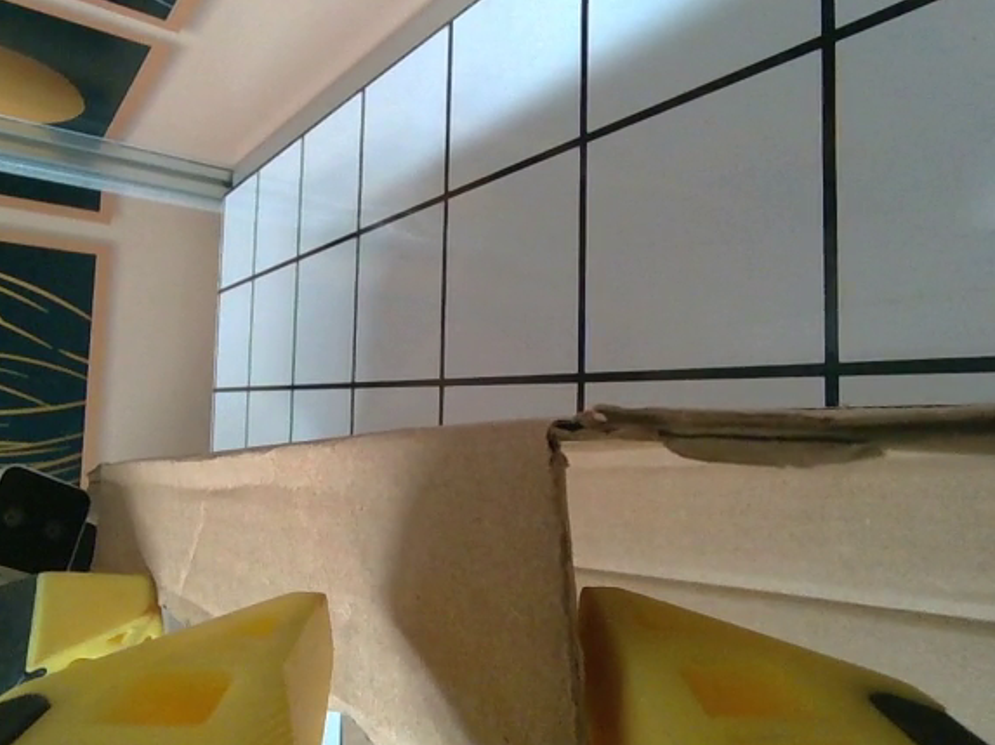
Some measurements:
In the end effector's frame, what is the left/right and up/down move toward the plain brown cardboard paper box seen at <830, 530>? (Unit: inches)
right: 4.3 inches, down: 2.1 inches
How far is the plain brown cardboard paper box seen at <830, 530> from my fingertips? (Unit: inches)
5.9 inches
